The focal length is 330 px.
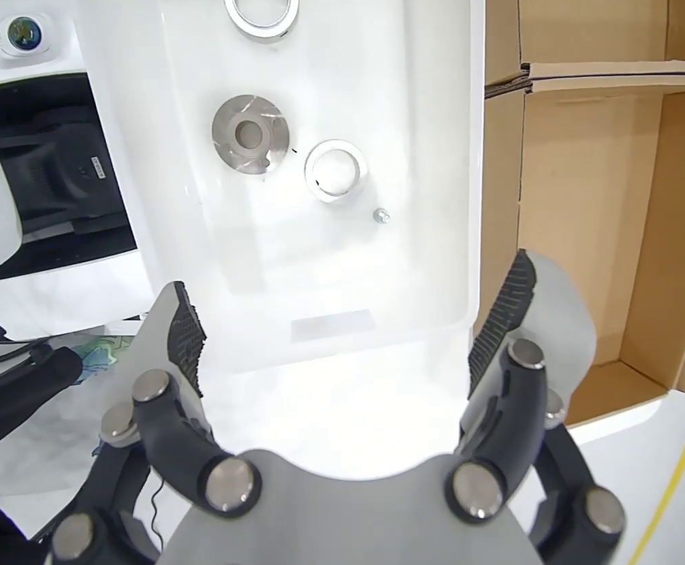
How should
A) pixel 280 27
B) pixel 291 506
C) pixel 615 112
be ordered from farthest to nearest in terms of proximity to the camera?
1. pixel 615 112
2. pixel 280 27
3. pixel 291 506

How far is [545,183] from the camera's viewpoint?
289 mm

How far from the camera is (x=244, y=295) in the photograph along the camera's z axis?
0.968 ft

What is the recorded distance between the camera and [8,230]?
0.283m

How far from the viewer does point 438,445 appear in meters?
0.400

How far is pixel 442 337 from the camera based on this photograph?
1.116ft

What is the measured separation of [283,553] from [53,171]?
2.427ft

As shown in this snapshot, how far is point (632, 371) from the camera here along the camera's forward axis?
1.200 ft

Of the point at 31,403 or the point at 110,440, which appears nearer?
the point at 110,440

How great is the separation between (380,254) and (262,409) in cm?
19.9

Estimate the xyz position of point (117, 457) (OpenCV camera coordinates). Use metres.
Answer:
(-0.053, 0.041, 0.078)

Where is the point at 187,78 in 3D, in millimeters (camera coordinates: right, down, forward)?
(-113, -146, 226)

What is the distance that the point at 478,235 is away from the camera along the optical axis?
284 mm

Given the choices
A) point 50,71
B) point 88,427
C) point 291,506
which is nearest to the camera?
point 291,506

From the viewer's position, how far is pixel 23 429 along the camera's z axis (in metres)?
1.138

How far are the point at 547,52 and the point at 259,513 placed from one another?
348 mm

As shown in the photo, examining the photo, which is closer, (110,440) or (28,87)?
(110,440)

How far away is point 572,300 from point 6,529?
4.166 feet

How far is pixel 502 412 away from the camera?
0.072 metres

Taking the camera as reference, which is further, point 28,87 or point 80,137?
point 80,137

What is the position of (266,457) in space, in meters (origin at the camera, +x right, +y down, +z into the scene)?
(-0.015, 0.034, 0.065)

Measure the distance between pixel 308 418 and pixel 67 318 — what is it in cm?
56.0

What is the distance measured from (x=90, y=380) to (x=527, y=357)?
1366mm
